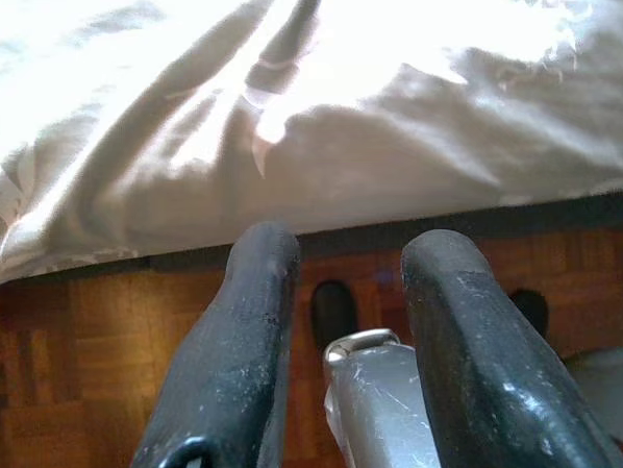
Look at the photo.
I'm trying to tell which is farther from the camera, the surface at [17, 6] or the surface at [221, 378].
the surface at [17, 6]
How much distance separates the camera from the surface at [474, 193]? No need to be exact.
10 in
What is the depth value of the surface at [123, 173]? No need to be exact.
9 in
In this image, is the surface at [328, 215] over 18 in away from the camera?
no
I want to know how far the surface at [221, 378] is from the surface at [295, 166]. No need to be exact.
7 in
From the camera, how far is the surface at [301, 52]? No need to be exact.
8 in
